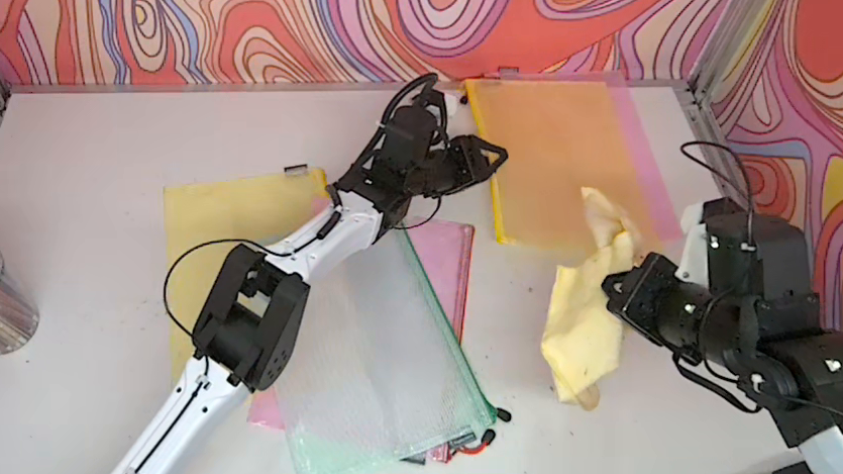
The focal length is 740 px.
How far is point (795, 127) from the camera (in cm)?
104.0
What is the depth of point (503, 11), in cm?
116.2
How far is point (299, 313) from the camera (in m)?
0.740
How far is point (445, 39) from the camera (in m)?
1.201
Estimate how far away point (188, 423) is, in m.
0.717
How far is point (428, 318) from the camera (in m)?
0.962
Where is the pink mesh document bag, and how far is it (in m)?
(667, 214), 1.076 m
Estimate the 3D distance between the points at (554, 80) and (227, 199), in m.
0.607
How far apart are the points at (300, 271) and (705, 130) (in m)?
0.812
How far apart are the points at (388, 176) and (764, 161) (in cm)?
60.7
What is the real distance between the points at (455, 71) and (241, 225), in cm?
45.6
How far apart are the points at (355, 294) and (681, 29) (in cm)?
69.8
